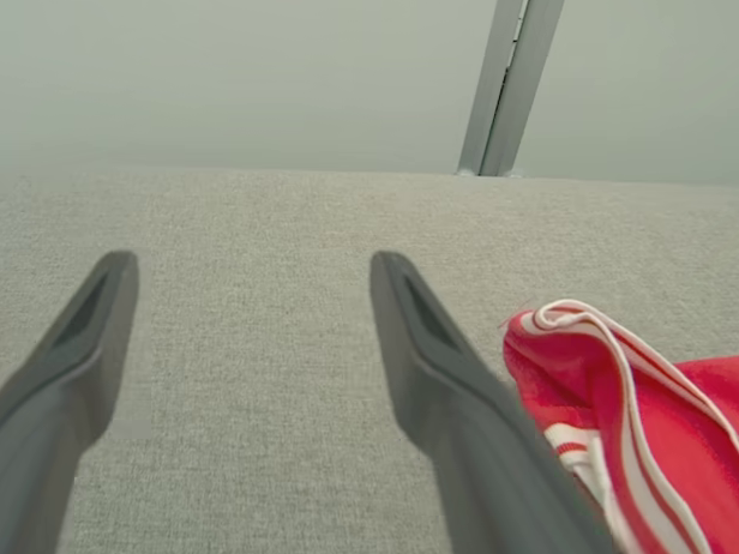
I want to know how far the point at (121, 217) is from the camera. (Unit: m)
It's about 0.358 metres away.
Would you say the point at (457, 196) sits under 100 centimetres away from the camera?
yes
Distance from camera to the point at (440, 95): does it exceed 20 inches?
yes
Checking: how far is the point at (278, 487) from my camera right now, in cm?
That's 22.3 centimetres.
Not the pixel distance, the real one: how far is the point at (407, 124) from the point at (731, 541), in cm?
About 62.4 centimetres, straight-line.
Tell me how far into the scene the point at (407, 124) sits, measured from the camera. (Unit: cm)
76.6 centimetres, roughly.
